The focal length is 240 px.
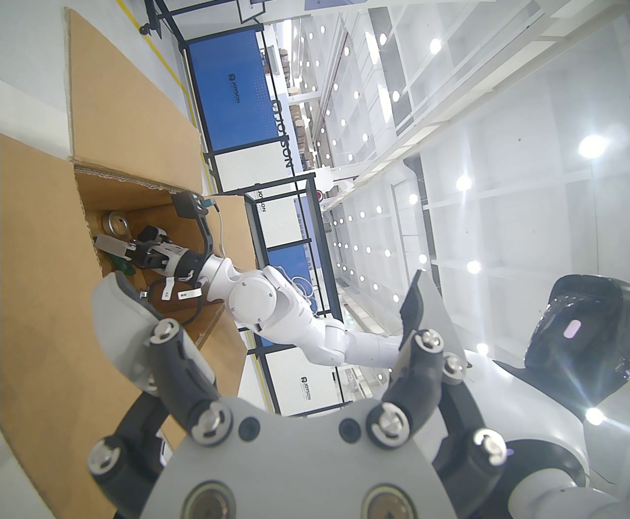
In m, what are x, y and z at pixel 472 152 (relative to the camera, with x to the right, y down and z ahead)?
(2.844, -1.848, 3.761)

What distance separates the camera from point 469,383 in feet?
1.217

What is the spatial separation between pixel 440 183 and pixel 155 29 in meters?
4.800

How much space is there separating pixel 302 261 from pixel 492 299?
347.5cm

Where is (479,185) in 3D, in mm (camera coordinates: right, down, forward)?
(2991, -1320, 3833)

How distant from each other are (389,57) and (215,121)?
11.629 feet

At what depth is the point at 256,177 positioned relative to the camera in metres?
3.080

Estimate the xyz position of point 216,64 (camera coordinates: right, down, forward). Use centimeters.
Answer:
(-107.4, -251.9, 285.2)

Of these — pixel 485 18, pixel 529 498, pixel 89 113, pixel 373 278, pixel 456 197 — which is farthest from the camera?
pixel 373 278

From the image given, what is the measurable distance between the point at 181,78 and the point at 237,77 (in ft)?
2.239

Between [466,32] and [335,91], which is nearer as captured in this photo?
[466,32]

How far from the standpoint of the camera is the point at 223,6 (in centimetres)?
243.6

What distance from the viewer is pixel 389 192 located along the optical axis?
5525 millimetres

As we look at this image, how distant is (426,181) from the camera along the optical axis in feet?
15.479

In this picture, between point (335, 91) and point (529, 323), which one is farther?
point (335, 91)

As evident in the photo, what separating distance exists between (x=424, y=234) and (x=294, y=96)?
4248mm

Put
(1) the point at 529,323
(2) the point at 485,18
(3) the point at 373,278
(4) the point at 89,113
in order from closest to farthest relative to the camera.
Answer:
1. (4) the point at 89,113
2. (2) the point at 485,18
3. (1) the point at 529,323
4. (3) the point at 373,278

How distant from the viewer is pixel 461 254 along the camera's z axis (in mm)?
4399

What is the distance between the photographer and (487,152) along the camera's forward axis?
3690mm

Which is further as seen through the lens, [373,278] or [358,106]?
[373,278]

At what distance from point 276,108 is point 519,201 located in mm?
3832

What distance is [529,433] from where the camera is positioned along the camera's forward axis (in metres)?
0.297

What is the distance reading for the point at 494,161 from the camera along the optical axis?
3624mm
